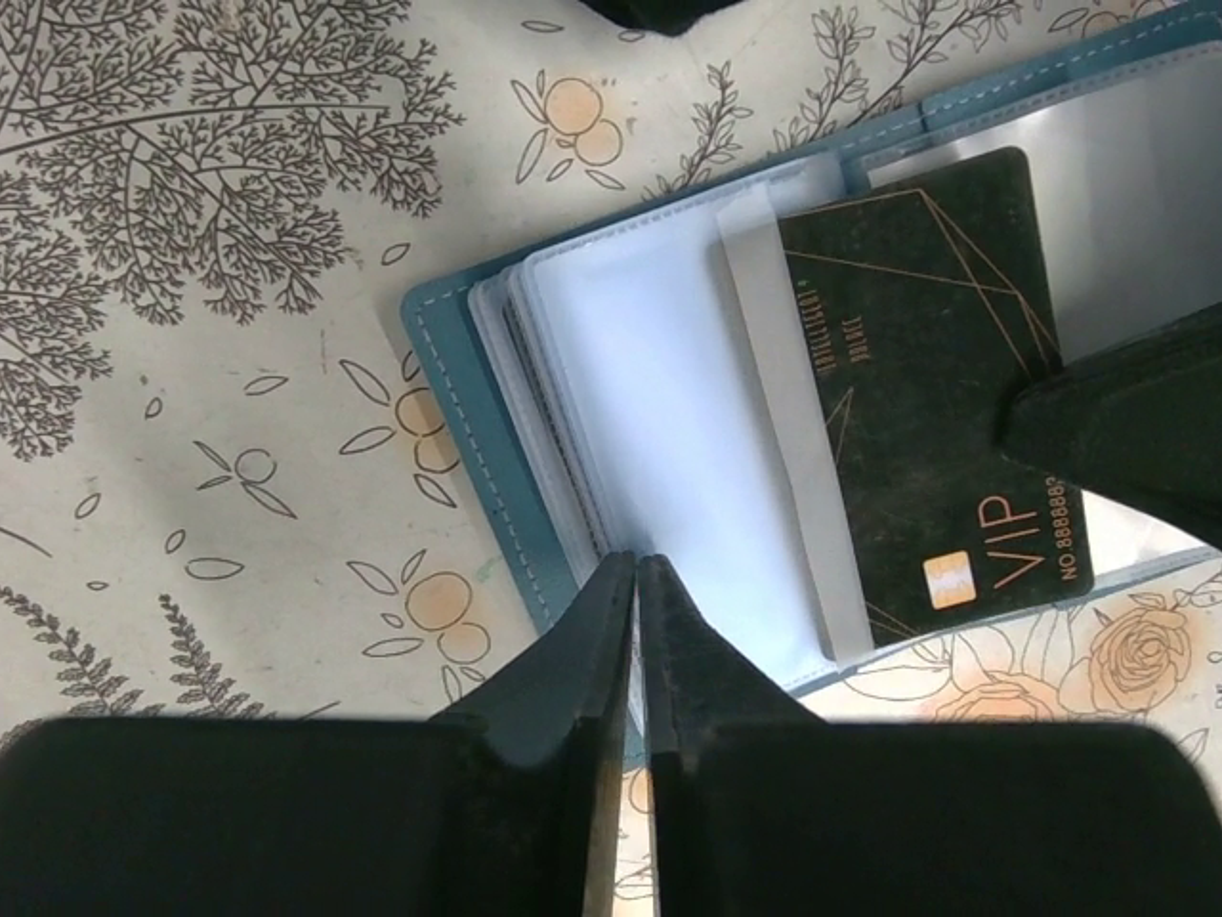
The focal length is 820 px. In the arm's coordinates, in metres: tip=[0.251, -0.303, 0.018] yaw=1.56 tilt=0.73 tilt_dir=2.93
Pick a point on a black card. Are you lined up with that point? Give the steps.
Black card: pixel (911, 258)
Going straight down, the gripper lands at: (626, 551)
Offset right in the image ≈ 0.045 m
Offset up in the image ≈ 0.055 m
Image right, in the arm's axes = (cos(yaw), sin(yaw)) = (cos(1.56), sin(1.56)) = (0.011, 1.000)
Image up, in the arm's axes = (-sin(yaw), cos(yaw)) = (-1.000, 0.011)
Move = offset right × image right + offset up × image up = 0.045 × (0.011, 1.000) + 0.055 × (-1.000, 0.011) = (-0.055, 0.046) m
New position = tip + move = (0.251, -0.303) + (-0.055, 0.046) = (0.196, -0.257) m
Distance to move = √((-0.055)² + 0.046²) = 0.072 m
Lined up (within 0.02 m)? 0.072 ≥ 0.02, so no
